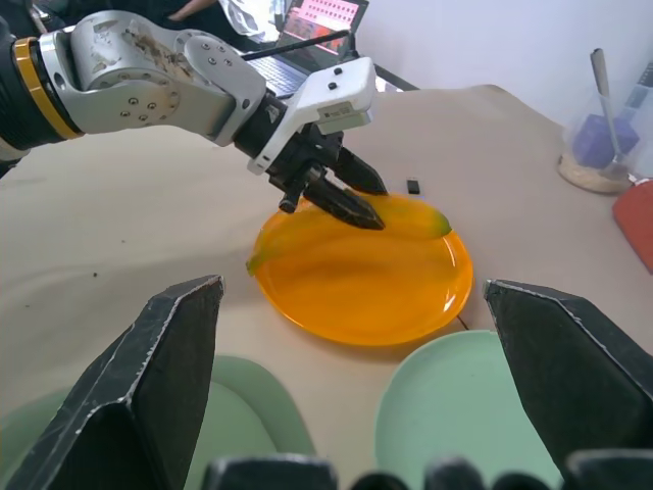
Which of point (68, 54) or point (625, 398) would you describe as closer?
point (625, 398)

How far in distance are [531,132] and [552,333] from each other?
678 mm

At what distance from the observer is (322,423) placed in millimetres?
267

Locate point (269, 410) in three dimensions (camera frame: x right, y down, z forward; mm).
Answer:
(-35, 111, 269)

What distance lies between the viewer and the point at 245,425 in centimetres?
26.0

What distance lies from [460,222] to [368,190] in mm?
126

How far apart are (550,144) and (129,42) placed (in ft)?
2.007

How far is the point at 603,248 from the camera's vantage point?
17.36 inches

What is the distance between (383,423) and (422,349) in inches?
2.62

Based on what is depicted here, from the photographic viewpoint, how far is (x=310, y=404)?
276 mm

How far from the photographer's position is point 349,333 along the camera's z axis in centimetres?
31.8

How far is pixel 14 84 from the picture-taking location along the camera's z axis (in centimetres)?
23.2

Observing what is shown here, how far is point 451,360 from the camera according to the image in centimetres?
30.3

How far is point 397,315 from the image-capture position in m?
0.338

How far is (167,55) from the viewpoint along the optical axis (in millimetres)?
255

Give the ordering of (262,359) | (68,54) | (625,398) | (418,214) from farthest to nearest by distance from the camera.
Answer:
(418,214), (262,359), (68,54), (625,398)

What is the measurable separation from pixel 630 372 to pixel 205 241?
0.371 m

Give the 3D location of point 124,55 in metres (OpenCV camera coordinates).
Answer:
(-0.115, -0.111, 0.234)

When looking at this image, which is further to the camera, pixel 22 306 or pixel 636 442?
pixel 22 306

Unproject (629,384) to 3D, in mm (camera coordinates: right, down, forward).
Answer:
(46, 21, 60)

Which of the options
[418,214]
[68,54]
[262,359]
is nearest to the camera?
[68,54]

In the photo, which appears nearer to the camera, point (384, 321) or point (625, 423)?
point (625, 423)

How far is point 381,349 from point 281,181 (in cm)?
15.5
